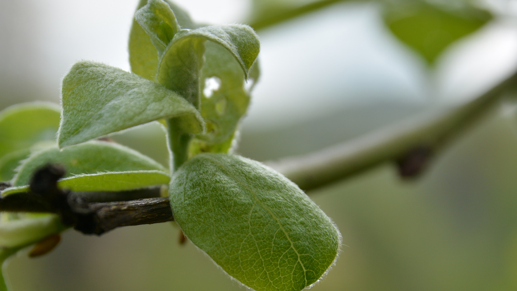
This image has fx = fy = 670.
Q: What is the maximum extent of the green leaf at [253, 223] (cm)?
A: 2.2cm
